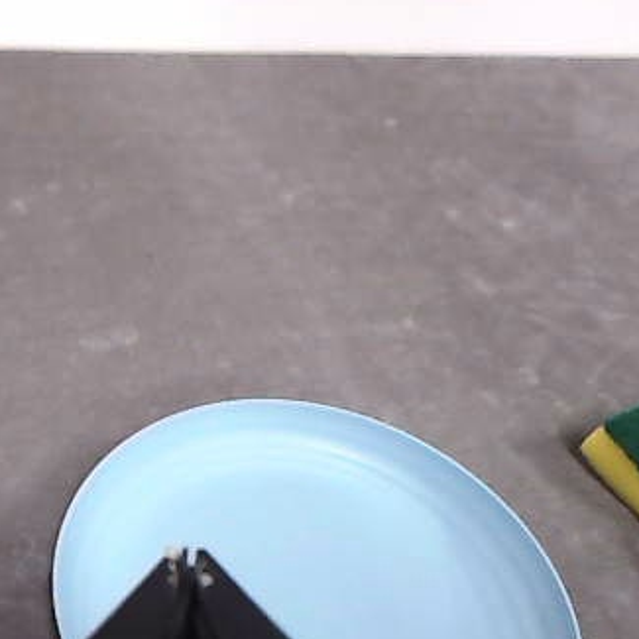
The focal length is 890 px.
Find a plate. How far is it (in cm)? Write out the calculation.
Pixel: (433, 606)
Edges: (74, 497), (577, 628)
Size in pixels = √((577 - 74)² + (628 - 497)²) = 520 px
True size ≈ 20.5 cm
Depth = focal length · true size / size in pixels = 890 · 20.5 / 520 = 35.1 cm
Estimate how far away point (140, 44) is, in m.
0.755
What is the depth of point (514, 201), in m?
0.663
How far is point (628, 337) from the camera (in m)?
0.555
